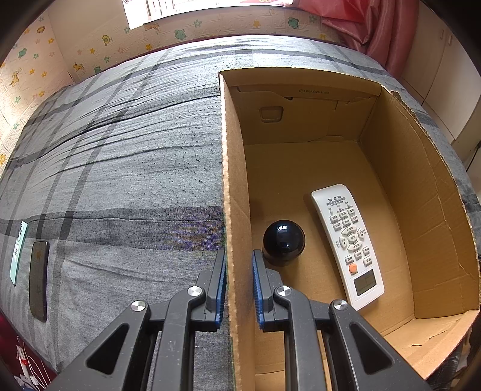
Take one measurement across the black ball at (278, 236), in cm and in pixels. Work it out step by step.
Physical span ≈ 3.6 cm
Endpoints: (270, 224), (294, 258)
Apparent span = √((294 - 270)² + (258 - 224)²) = 42 px
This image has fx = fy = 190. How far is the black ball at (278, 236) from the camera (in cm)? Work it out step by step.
Depth = focal length × physical span / apparent span = 190 × 3.6 / 42 = 16.3 cm
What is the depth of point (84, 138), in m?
0.327
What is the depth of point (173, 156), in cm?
25.7
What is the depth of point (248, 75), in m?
0.162
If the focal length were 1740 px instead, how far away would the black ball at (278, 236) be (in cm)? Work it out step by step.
Depth = focal length × physical span / apparent span = 1740 × 3.6 / 42 = 149.1 cm
